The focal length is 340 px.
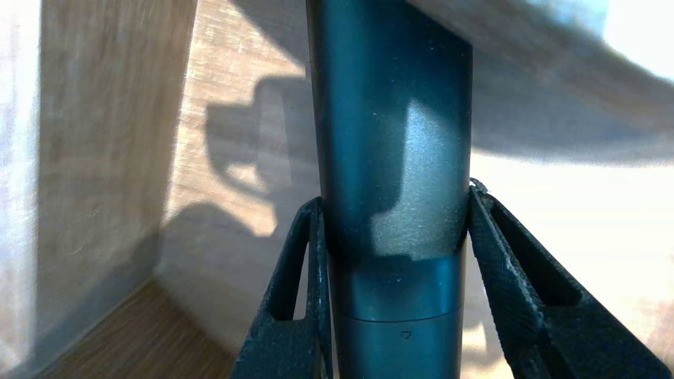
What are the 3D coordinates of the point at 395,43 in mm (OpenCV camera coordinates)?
(14, -36, 83)

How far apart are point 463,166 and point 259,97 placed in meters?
0.08

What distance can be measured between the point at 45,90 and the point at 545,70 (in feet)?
0.50

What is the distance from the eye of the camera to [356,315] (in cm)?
9.9

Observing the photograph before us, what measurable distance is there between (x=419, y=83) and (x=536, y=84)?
6.9 centimetres

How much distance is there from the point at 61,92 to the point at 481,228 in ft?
0.37

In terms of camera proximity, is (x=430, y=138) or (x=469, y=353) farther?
(x=469, y=353)

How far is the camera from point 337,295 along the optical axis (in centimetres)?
10.2

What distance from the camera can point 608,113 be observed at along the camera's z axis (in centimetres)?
12.6

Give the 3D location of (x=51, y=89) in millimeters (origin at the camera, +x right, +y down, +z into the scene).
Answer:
(-69, -25, 81)

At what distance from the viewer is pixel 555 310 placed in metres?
0.07

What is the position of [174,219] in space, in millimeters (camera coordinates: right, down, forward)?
(-73, 13, 151)

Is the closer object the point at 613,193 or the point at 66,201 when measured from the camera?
the point at 66,201

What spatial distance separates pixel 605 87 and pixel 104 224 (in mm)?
184

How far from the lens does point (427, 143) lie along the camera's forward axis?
88 millimetres

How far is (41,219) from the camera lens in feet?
0.29

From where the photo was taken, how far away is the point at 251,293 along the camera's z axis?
0.520ft

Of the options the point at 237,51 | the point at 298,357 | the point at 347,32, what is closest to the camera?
the point at 298,357

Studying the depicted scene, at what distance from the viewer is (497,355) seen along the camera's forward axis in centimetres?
16.2

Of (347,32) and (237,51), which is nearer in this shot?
(347,32)

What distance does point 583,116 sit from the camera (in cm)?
12.7

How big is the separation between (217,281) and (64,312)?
0.196 feet

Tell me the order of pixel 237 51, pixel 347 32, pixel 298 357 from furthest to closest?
1. pixel 237 51
2. pixel 347 32
3. pixel 298 357
